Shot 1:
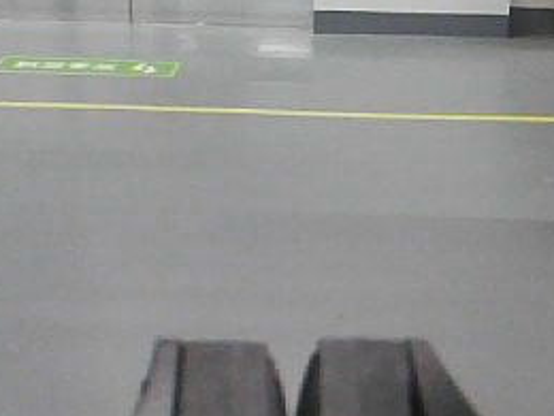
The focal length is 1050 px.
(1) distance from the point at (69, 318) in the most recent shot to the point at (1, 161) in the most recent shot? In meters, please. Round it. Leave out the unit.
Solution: 1.1
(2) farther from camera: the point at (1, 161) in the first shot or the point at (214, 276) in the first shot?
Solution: point at (1, 161) in the first shot
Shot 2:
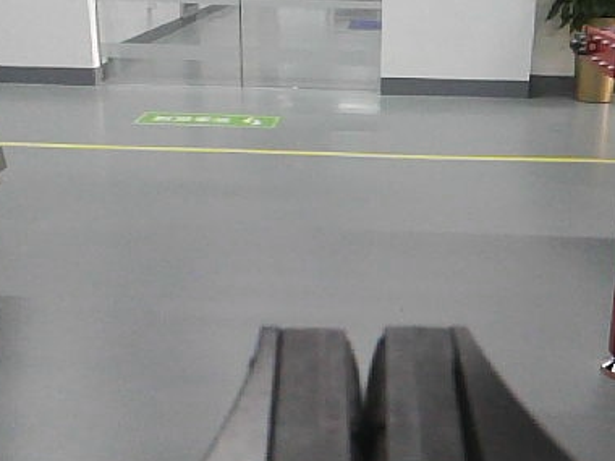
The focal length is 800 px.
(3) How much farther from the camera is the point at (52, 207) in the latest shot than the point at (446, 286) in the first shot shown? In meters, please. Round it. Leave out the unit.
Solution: 0.7
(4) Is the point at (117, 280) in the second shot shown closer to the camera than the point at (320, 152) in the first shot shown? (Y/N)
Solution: Y.
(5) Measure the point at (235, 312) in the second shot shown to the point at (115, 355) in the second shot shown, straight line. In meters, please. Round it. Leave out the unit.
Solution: 0.3
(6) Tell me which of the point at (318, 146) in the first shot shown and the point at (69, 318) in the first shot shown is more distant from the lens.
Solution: point at (318, 146) in the first shot shown
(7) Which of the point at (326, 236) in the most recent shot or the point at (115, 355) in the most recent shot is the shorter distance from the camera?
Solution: point at (115, 355) in the most recent shot
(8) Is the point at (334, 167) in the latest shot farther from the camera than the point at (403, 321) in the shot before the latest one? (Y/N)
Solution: Y.
